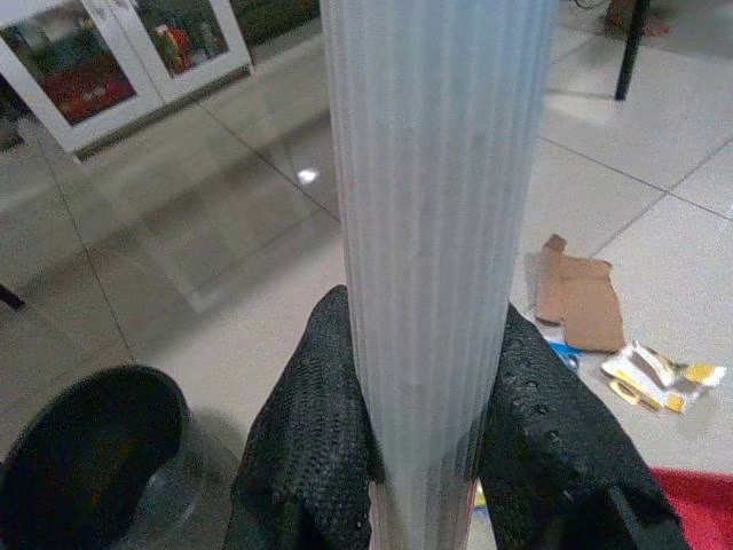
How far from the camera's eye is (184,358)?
0.935 m

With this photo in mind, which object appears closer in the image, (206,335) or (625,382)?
(625,382)

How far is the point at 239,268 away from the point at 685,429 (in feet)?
2.911

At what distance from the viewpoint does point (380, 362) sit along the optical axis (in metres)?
0.063

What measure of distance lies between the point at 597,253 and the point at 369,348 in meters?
0.954

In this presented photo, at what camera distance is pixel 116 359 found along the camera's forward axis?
38.05 inches

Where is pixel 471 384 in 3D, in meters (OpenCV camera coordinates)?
(0.014, 0.015, 0.063)

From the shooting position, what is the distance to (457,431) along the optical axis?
0.221ft

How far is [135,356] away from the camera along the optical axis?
3.154 ft

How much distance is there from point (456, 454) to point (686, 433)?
2.573 feet

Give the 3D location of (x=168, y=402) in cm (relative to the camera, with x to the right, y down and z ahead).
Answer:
(-29.0, 18.4, 66.6)

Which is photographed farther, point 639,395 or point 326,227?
point 326,227

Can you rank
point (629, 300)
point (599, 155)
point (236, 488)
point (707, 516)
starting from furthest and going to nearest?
point (599, 155) > point (629, 300) > point (707, 516) > point (236, 488)

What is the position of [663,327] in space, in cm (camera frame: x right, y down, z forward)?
(49.8, 8.9, 78.8)

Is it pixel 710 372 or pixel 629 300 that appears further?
pixel 629 300

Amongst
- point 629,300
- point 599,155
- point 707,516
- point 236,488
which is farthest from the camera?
point 599,155

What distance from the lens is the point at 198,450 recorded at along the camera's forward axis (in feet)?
1.984

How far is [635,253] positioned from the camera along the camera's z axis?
89.1cm

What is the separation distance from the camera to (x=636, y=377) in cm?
72.3

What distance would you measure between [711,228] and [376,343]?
1.066 m

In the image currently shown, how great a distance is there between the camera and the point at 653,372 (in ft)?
2.360

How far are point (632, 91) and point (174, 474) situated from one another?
4.376ft
